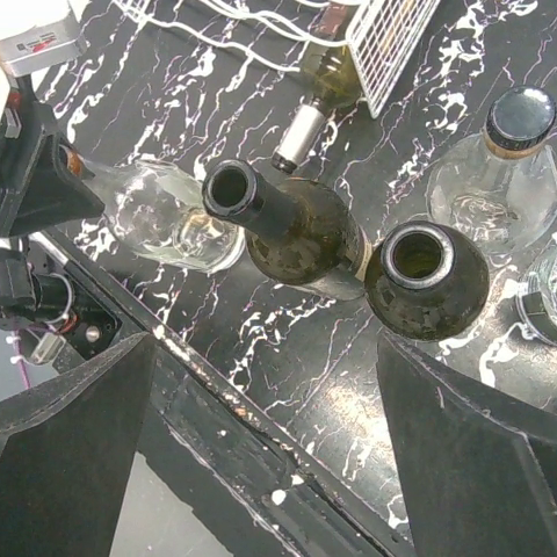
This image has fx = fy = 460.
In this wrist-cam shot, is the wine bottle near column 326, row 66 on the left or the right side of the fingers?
Horizontally, the wine bottle near column 326, row 66 is offset from the gripper to the right.
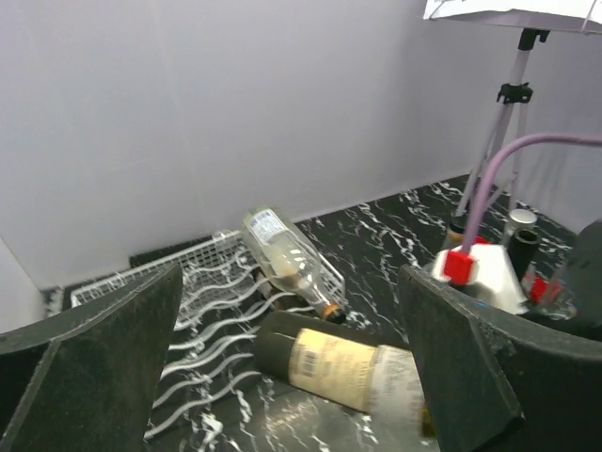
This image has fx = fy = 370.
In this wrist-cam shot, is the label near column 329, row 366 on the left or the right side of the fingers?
Horizontally, the label near column 329, row 366 is offset from the gripper to the right.
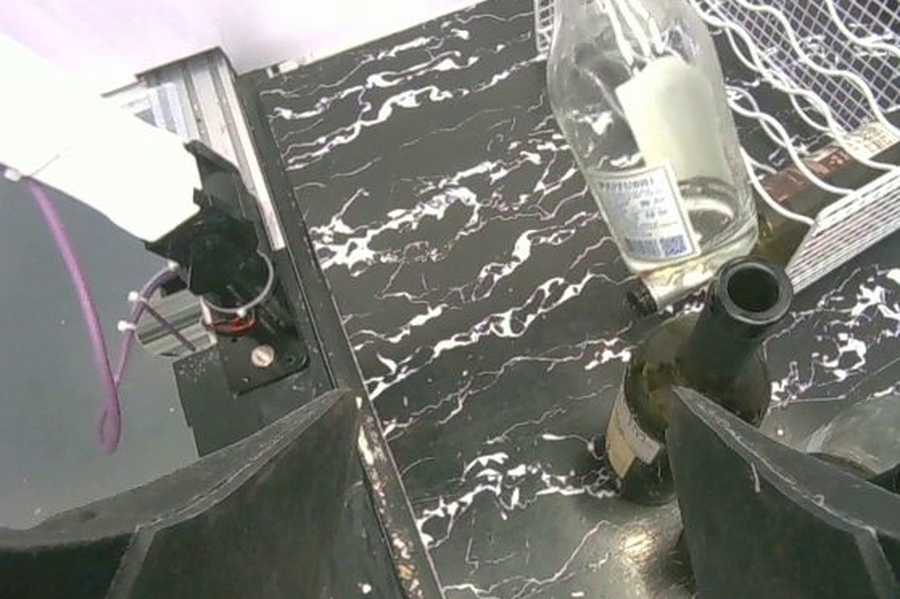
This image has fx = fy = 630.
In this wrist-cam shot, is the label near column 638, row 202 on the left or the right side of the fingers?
Horizontally, the label near column 638, row 202 is offset from the gripper to the right.
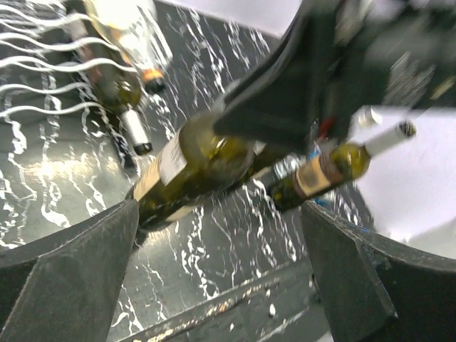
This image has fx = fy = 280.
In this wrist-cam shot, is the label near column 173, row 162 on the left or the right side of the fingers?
Horizontally, the label near column 173, row 162 is offset from the gripper to the left.
